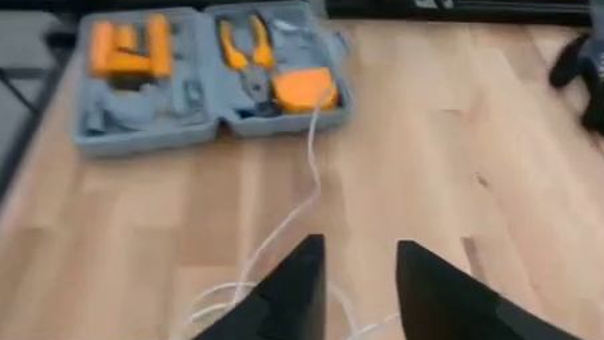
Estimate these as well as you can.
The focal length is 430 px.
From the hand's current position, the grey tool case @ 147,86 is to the left.
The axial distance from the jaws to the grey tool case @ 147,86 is 32 centimeters.
